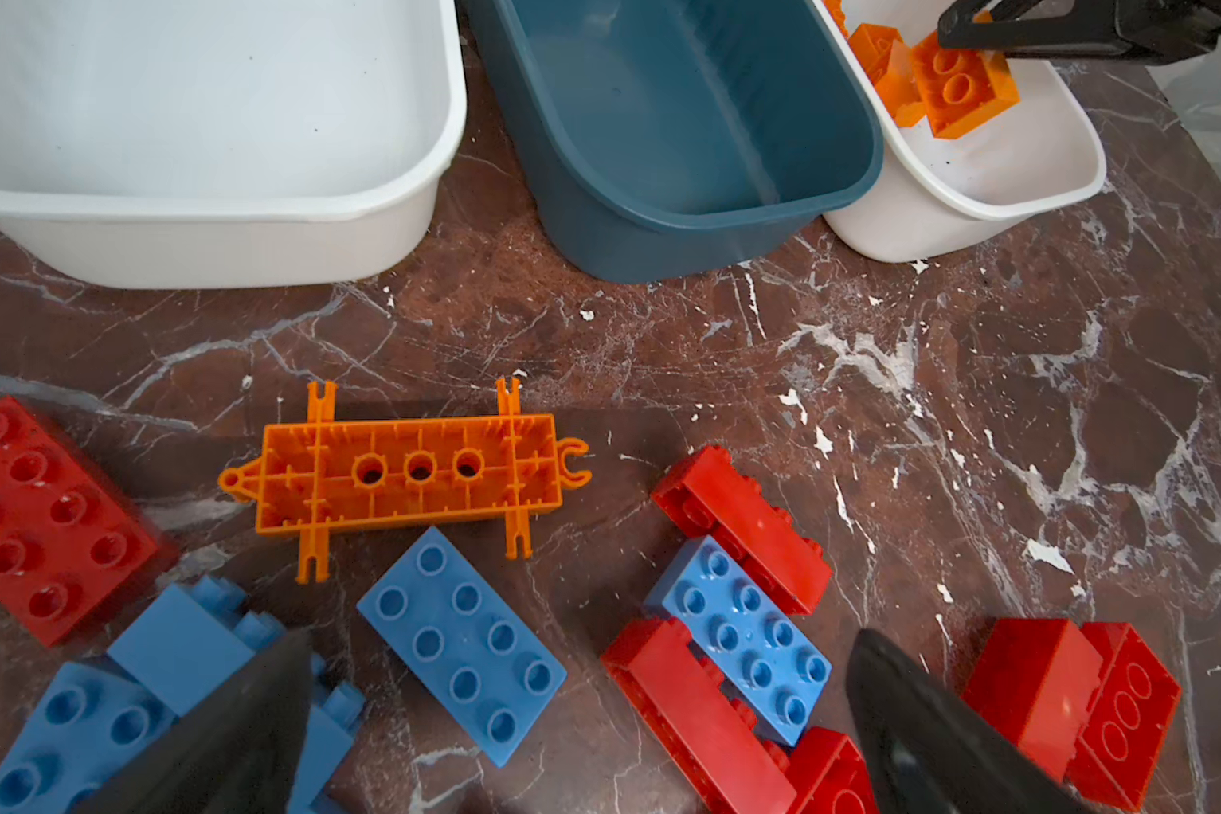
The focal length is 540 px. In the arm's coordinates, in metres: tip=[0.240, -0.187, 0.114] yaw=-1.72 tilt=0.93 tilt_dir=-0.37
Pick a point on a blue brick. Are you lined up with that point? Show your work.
Blue brick: at (462, 646)
Spot straight below the gripper: (494, 650)
Offset right in the picture ≈ -0.010 m
Offset up in the picture ≈ 0.000 m
Picture right, in the arm's axes = (cos(yaw), sin(yaw)) = (cos(-1.72), sin(-1.72)) = (-0.149, -0.989)
Picture up, in the arm's axes = (-sin(yaw), cos(yaw)) = (0.989, -0.149)
Move = offset right × picture right + offset up × picture up = -0.010 × (-0.149, -0.989) + 0.000 × (0.989, -0.149) = (0.001, 0.010) m
Target = tip + move = (0.240, -0.187) + (0.001, 0.010) = (0.241, -0.177) m
Distance to move = √(0.001² + 0.010²) = 0.010 m
Lined up (within 0.02 m)? 0.010 < 0.02, so yes
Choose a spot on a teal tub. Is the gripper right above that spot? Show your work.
Teal tub: at (659, 248)
Spot straight below the gripper: (494, 650)
Offset right in the picture ≈ 0.054 m
Offset up in the picture ≈ 0.134 m
Picture right, in the arm's axes = (cos(yaw), sin(yaw)) = (cos(-1.72), sin(-1.72)) = (-0.149, -0.989)
Picture up, in the arm's axes = (-sin(yaw), cos(yaw)) = (0.989, -0.149)
Move = offset right × picture right + offset up × picture up = 0.054 × (-0.149, -0.989) + 0.134 × (0.989, -0.149) = (0.124, -0.073) m
Target = tip + move = (0.240, -0.187) + (0.124, -0.073) = (0.364, -0.260) m
Distance to move = √(0.124² + (-0.073)²) = 0.144 m
Lined up (within 0.02 m)? 0.144 ≥ 0.02, so no
